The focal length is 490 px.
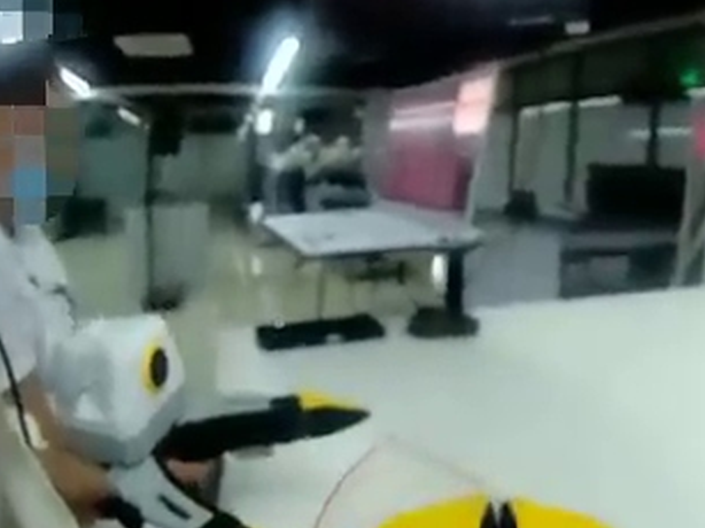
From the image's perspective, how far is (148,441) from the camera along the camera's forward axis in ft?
0.818

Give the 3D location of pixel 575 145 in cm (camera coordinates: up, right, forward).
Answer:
(106.9, 191.8, 388.8)

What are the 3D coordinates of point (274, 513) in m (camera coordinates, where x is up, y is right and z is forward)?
(-0.163, -0.061, 0.295)

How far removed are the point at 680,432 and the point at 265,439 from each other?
1.165ft

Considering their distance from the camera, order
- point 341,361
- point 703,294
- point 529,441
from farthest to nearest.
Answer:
point 703,294 > point 341,361 > point 529,441

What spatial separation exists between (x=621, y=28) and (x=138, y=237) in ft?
14.069

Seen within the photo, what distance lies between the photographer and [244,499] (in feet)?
1.013

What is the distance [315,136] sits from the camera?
161.32 inches

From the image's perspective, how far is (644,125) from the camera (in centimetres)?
322.2

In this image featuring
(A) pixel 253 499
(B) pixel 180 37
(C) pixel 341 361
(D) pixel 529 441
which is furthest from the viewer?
(B) pixel 180 37

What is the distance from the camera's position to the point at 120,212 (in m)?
3.575

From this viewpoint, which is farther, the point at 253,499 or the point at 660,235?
the point at 660,235

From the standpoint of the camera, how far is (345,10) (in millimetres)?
846

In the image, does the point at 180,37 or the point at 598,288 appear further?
the point at 180,37

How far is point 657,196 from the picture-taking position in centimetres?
257.1

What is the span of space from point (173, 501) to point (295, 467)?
0.457 feet

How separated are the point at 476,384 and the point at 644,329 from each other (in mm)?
354

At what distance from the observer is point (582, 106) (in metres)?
3.792

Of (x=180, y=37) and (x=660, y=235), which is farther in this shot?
(x=180, y=37)

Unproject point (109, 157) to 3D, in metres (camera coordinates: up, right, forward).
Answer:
(0.832, -2.012, 3.527)

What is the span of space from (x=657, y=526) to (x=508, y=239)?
228.7 cm

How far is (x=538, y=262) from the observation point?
7.468 ft

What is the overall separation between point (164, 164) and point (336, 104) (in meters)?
1.546
